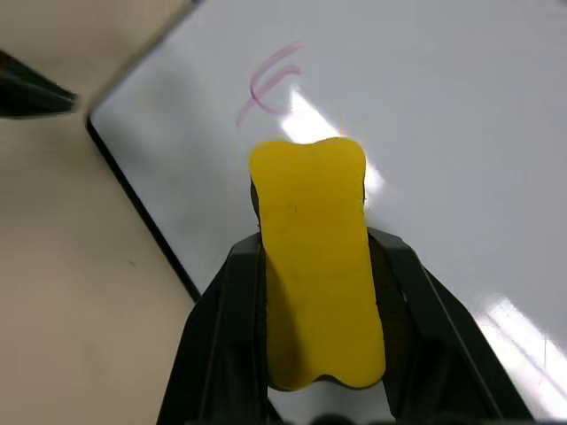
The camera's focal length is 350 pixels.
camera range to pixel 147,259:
6.5 in
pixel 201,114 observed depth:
6.9 in
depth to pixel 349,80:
6.2 in
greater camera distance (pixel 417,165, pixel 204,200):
pixel 204,200
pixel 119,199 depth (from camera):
6.9 in
